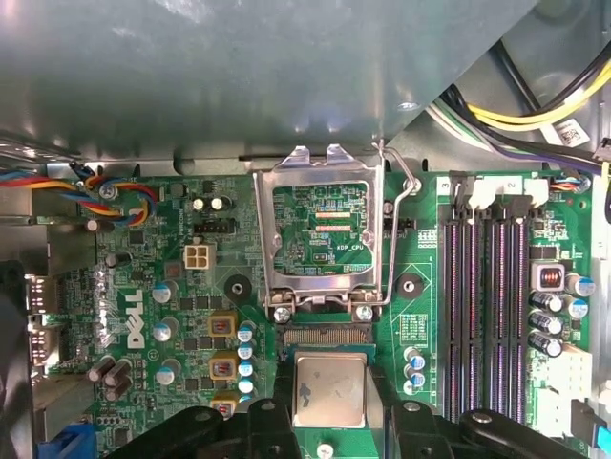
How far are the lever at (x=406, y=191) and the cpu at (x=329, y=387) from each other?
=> approx. 0.086 metres
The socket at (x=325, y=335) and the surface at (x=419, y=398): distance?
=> approx. 0.052 metres
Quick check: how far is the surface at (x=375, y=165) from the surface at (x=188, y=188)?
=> approx. 0.080 metres
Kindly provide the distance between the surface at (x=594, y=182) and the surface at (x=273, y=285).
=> approx. 0.145 metres
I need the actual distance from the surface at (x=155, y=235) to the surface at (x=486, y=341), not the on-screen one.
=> approx. 0.151 metres
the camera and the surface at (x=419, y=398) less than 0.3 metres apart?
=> yes
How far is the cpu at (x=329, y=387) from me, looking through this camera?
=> approx. 0.157 metres
